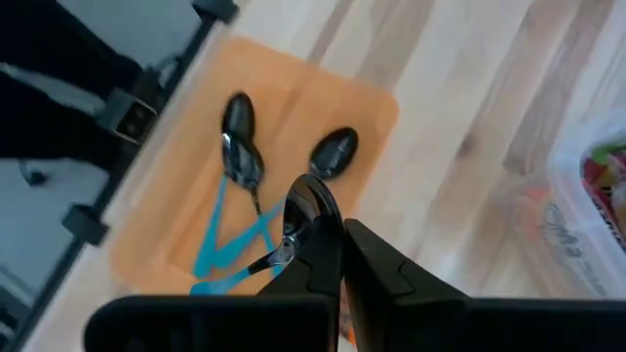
Question: how far between pixel (424,175) and pixel (193,96)
Options: 28.0 cm | 15.8 cm | 8.9 cm | 5.0 cm
Answer: 28.0 cm

Question: how far between pixel (147,274) and pixel (140,146)
Options: 27.7 cm | 14.7 cm
Answer: 14.7 cm

Question: how far between pixel (436,87) and pixel (454,71)
Report lengths in centimetres.
Answer: 2.6 cm

Question: Which is the closer of the two, pixel (327,220) or pixel (454,71)?
Options: pixel (327,220) | pixel (454,71)
Answer: pixel (327,220)

Question: depth from camera for pixel (193,96)
Options: 20.5 cm | 37.8 cm
Answer: 37.8 cm

